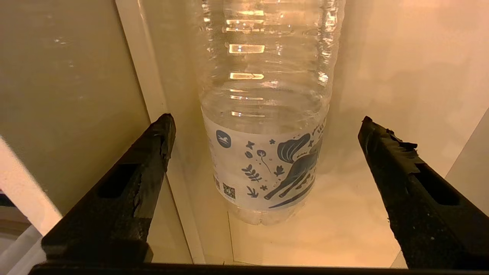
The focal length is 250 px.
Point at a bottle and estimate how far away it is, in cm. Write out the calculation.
Position in the image: (267, 114)
Endpoints: (201, 112), (327, 112)
Size in the image = 327 - 201 = 126 px
Real size ≈ 6.5 cm
Depth = focal length · real size / size in the image = 250 · 6.5 / 126 = 12.9 cm
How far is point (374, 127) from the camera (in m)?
0.114
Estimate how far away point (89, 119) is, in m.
0.092
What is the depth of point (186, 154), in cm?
14.9
